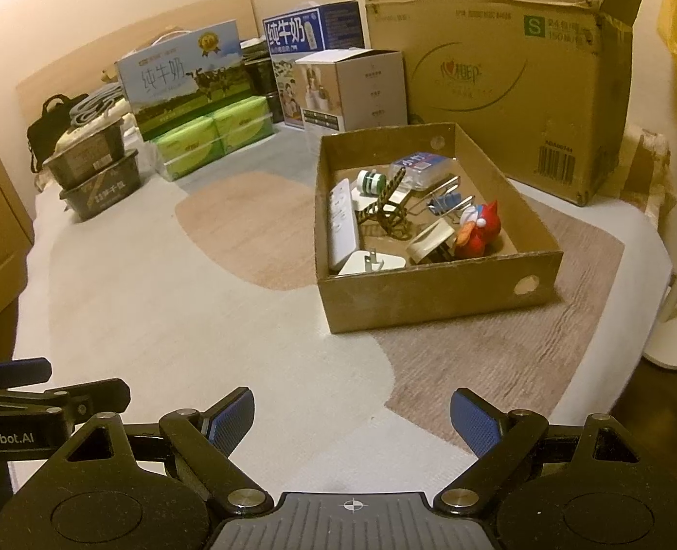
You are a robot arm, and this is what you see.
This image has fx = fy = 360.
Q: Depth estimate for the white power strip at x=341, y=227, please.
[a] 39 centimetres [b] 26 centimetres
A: [a] 39 centimetres
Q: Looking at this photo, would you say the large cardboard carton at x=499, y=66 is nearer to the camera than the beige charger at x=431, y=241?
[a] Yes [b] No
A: [b] No
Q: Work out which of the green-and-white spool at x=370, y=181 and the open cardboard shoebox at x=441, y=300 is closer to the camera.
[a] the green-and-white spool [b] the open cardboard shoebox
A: [b] the open cardboard shoebox
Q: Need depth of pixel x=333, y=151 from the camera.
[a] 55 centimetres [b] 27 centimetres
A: [a] 55 centimetres
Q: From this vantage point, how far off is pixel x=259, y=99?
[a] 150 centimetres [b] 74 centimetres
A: [b] 74 centimetres
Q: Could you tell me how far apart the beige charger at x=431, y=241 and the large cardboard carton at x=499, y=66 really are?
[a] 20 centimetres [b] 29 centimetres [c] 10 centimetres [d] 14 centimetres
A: [b] 29 centimetres
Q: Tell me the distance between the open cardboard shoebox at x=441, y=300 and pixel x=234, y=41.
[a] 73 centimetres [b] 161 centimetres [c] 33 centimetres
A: [a] 73 centimetres
